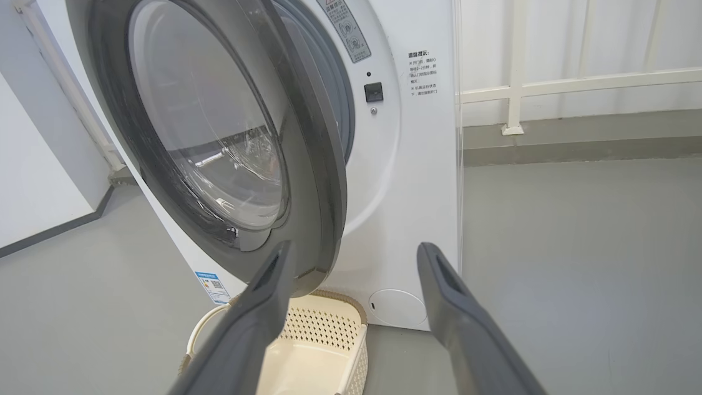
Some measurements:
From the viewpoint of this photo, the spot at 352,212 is forty-seven centimetres away.
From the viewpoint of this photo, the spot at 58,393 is sixty centimetres away.
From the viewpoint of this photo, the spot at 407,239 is forty-five centimetres away.
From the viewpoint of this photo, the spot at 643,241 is sixty-five centimetres away.
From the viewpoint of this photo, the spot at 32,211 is one hundred seventeen centimetres away.
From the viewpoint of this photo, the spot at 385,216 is forty-four centimetres away.
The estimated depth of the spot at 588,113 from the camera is one hundred nine centimetres.
